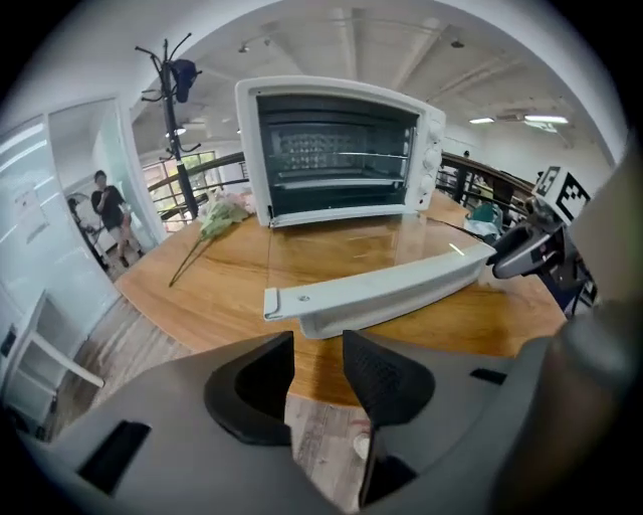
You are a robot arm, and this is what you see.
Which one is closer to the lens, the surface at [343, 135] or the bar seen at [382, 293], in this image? The bar seen at [382, 293], by the look of it.
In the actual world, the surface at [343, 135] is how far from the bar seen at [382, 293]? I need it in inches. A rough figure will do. That's roughly 20 inches.
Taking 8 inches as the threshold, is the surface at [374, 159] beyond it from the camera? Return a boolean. true
